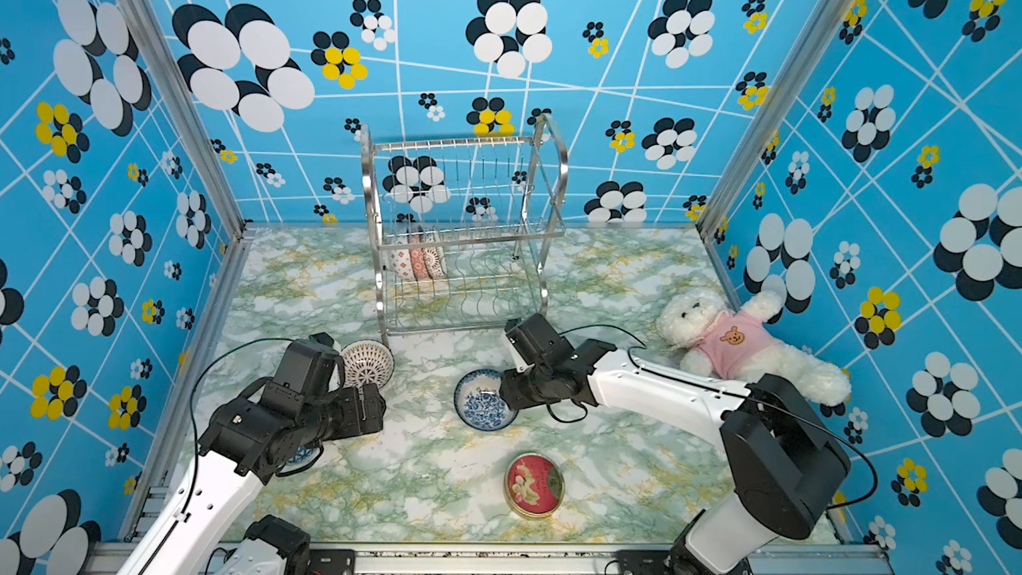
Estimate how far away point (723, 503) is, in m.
0.577
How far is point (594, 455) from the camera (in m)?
0.878
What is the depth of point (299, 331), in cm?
104.1
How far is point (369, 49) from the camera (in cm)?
93.0
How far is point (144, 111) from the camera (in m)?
0.905
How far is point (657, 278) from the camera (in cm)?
112.5
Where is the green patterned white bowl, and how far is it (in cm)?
(400, 258), 98.8 cm
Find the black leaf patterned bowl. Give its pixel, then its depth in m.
(420, 271), 1.002 m
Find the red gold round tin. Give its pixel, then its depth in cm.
(535, 485), 80.6 cm
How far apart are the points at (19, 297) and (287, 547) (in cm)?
48.0
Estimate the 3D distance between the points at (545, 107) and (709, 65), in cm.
31.3
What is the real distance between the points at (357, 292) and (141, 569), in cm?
71.3
